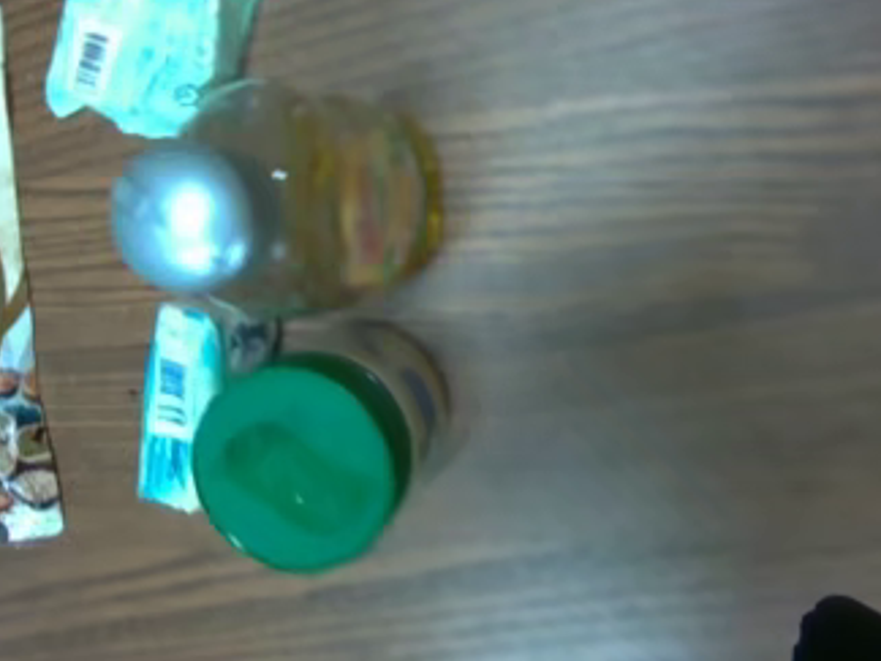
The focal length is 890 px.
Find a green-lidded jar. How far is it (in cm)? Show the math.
Position in the image: (319, 431)
Opposite edges: (278, 359), (373, 539)
Size in pixels = √((373 − 278)² + (539 − 359)²) = 204 px
Real size ≈ 6.1 cm
Distance = focal length × real size / size in pixels = 890 × 6.1 / 204 = 26.6 cm
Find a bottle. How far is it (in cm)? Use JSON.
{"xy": [278, 218], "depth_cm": 19.3}
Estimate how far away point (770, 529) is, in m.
0.312
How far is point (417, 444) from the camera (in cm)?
28.5
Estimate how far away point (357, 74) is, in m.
0.329
